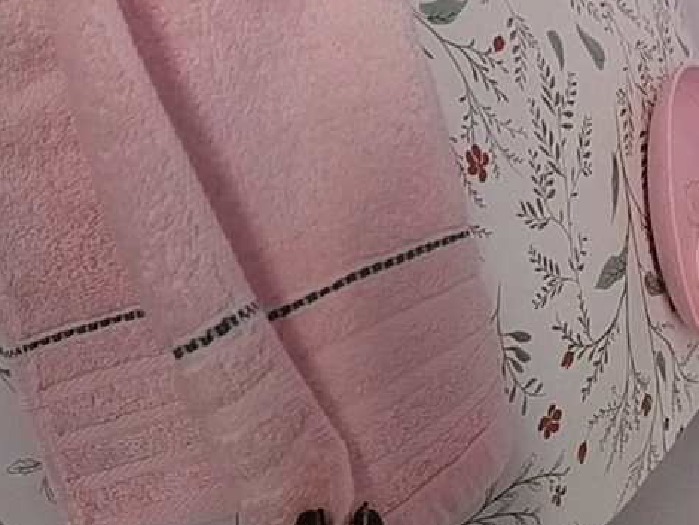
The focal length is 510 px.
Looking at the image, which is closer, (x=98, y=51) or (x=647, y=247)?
(x=98, y=51)

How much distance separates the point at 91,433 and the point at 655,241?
0.313 m

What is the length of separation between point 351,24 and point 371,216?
71 millimetres

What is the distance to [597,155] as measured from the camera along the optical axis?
0.248 meters

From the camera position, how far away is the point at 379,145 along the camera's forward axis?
0.172m

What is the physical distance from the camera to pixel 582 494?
24.0 cm

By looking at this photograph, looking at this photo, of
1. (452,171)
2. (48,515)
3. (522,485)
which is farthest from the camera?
(522,485)

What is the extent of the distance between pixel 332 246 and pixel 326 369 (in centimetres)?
4.0

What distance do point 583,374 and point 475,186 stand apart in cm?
11.7

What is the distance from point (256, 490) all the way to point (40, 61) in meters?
0.144

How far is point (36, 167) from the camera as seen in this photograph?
0.395ft

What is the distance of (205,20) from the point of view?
143mm

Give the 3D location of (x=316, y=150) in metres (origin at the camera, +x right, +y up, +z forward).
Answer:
(-0.011, 0.036, 0.163)

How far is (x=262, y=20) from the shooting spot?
0.153 meters

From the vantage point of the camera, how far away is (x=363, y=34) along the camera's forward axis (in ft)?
0.564

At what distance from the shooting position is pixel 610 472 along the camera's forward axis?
9.99 inches

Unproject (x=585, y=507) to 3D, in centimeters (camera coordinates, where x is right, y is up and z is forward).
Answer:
(13.4, -13.7, 24.2)

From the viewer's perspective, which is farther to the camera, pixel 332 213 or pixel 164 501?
pixel 332 213

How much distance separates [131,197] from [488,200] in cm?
13.9

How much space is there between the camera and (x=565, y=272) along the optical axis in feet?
0.753

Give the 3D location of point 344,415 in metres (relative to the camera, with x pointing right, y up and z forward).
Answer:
(-0.002, -0.049, 0.159)

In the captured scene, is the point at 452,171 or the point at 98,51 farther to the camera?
the point at 452,171

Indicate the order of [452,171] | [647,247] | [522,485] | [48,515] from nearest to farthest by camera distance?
[48,515] < [452,171] < [522,485] < [647,247]
